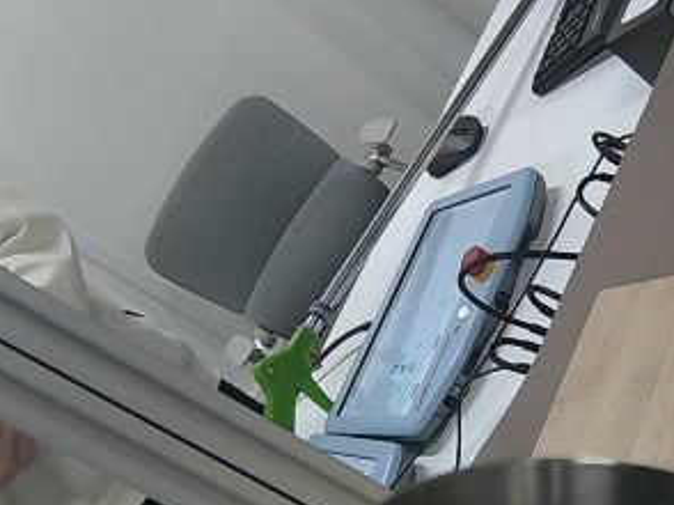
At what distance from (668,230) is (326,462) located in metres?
0.247

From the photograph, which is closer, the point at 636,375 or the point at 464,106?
the point at 636,375

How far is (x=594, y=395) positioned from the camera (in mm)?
568

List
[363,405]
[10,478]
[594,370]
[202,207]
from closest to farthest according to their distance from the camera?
[594,370] < [363,405] < [10,478] < [202,207]

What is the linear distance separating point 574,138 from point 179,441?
64.5 cm

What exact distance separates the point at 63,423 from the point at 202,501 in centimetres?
8.0

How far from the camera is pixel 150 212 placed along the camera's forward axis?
2561 mm

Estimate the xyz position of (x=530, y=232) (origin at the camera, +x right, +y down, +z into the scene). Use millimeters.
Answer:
(185, -19, 1012)

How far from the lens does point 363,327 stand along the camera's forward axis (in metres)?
1.229

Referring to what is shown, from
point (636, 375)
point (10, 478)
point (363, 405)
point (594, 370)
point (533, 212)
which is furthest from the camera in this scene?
point (10, 478)

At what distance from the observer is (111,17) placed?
2.562 m

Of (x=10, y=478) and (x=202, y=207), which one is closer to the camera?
(x=10, y=478)

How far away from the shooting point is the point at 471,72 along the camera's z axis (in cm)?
135.7

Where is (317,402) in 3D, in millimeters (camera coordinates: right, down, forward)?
(-21, 162, 1153)

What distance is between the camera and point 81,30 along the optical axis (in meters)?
2.533

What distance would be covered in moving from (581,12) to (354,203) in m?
1.151

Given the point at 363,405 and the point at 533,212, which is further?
the point at 363,405

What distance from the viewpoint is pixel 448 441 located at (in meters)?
0.932

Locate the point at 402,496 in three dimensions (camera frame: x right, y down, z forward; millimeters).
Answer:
(14, 53, 228)

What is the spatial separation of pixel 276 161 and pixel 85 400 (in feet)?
6.036

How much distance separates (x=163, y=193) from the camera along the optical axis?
257.8cm

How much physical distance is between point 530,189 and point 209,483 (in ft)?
1.865

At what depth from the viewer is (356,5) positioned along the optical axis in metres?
2.677
